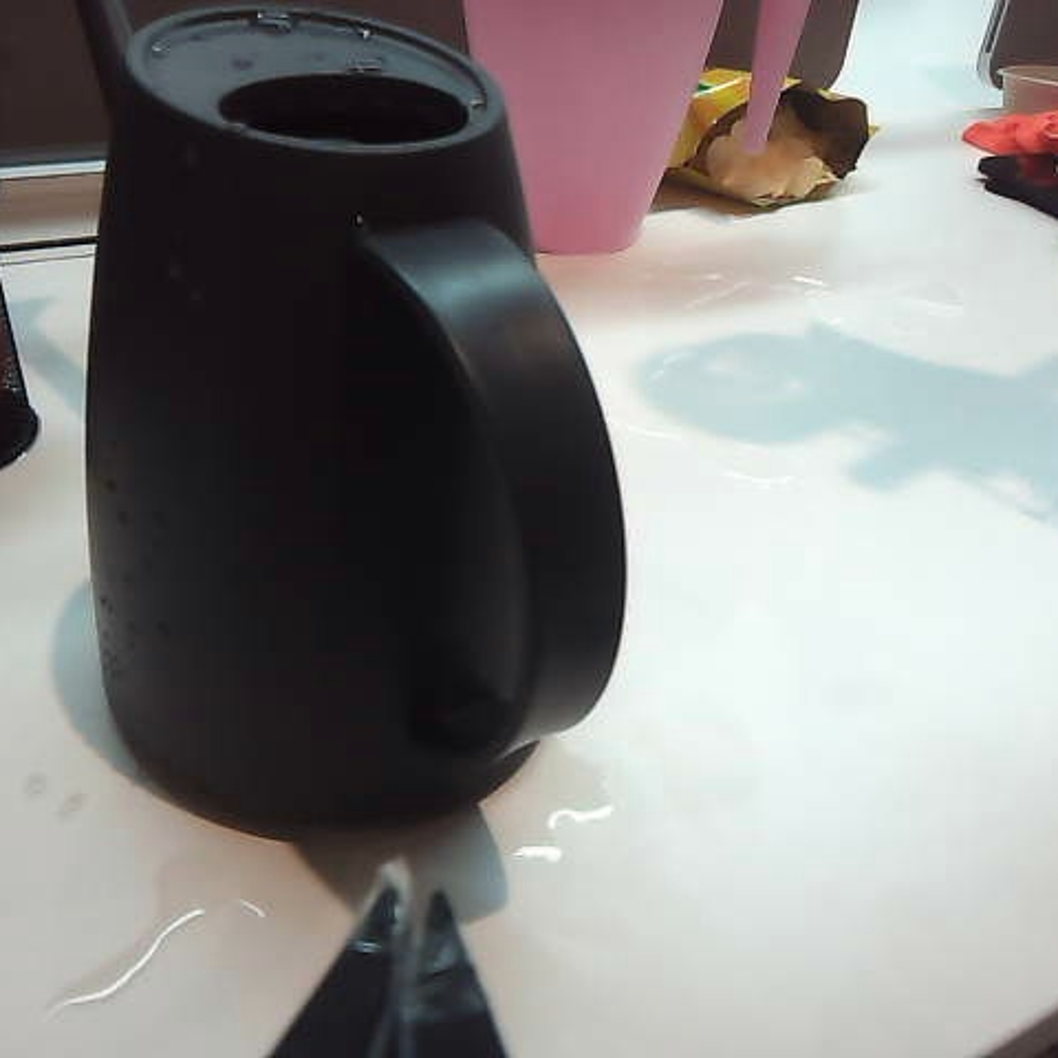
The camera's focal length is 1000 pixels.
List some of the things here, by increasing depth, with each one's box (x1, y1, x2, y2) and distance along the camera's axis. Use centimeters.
black pitcher: [82, 0, 624, 829]; 20.5 cm
pink plastic pitcher: [465, 0, 723, 253]; 55.5 cm
crumpled foil wrapper: [668, 68, 873, 207]; 75.6 cm

